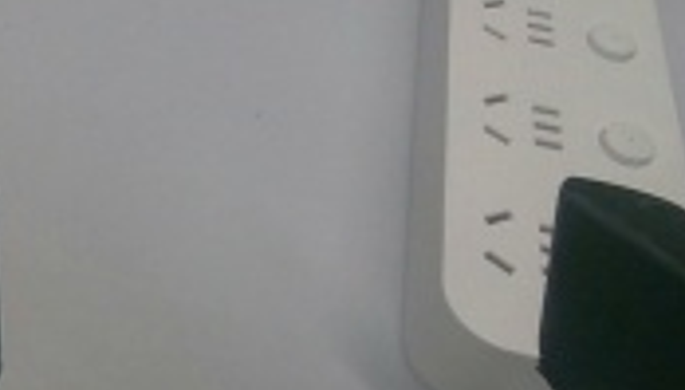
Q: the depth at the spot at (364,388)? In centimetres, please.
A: Its depth is about 22.4 centimetres.
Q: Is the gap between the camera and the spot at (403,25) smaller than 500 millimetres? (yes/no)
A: yes
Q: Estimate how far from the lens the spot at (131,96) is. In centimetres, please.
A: 26.2 centimetres.
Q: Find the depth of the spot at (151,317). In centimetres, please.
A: 21.9 centimetres from the camera.
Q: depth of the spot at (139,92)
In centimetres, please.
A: About 26.4 centimetres from the camera.
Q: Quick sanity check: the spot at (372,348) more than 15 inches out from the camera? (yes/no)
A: no
